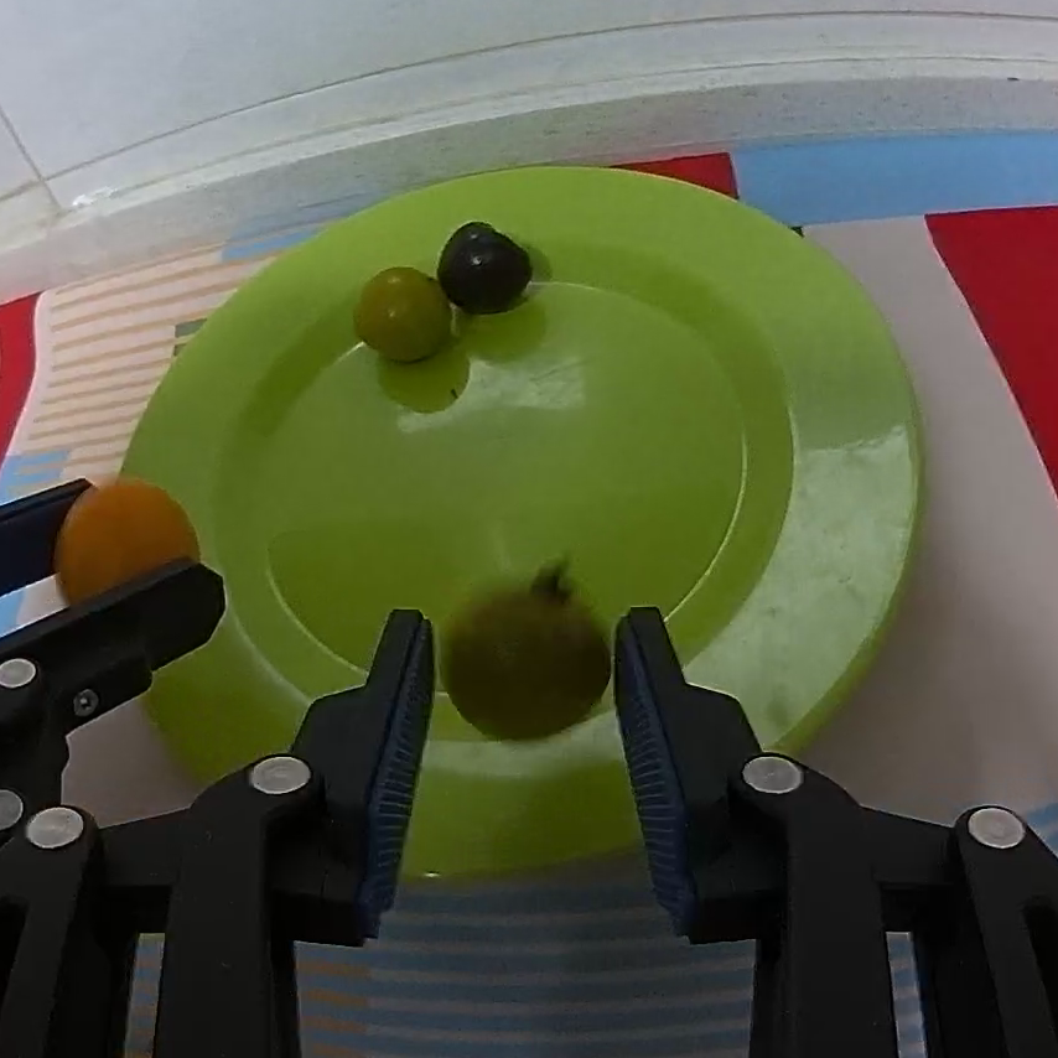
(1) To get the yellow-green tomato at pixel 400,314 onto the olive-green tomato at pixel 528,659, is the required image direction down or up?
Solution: down
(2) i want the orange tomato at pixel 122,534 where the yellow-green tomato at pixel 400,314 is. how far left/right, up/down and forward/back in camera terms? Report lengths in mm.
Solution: right by 46 mm, up by 55 mm and forward by 79 mm
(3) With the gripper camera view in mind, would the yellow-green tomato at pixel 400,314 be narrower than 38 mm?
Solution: yep
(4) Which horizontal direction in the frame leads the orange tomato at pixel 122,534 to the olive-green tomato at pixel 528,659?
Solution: right
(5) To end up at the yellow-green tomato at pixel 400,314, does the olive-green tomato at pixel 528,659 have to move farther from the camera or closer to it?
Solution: farther
